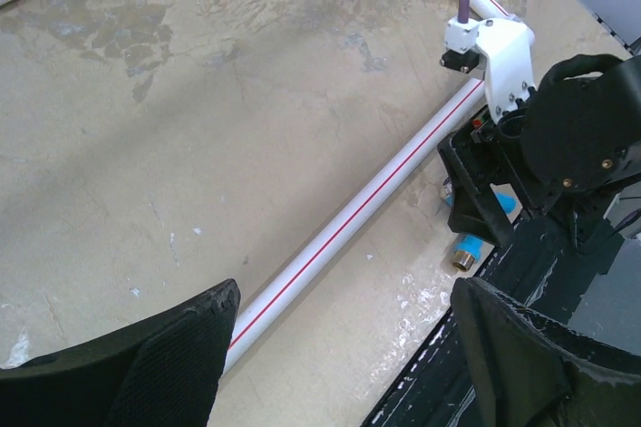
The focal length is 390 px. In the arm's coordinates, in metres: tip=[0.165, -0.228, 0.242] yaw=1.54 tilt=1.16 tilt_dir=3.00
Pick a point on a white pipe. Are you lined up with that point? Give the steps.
White pipe: pixel (279, 294)
Spot straight below the gripper: (301, 322)
Error right in the image ≈ -0.023 m
Error up in the image ≈ 0.021 m
Image right, in the arm's axes = (cos(yaw), sin(yaw)) = (cos(1.54), sin(1.54)) = (0.031, 1.000)
Image up, in the arm's axes = (-sin(yaw), cos(yaw)) = (-1.000, 0.031)
Move = error right × image right + error up × image up = -0.023 × (0.031, 1.000) + 0.021 × (-1.000, 0.031) = (-0.022, -0.022) m
Target = tip + move = (0.165, -0.228) + (-0.022, -0.022) = (0.143, -0.250) m
Length of the move = √((-0.022)² + (-0.022)²) = 0.031 m
Lined up (within 0.02 m)? 0.031 ≥ 0.02, so no
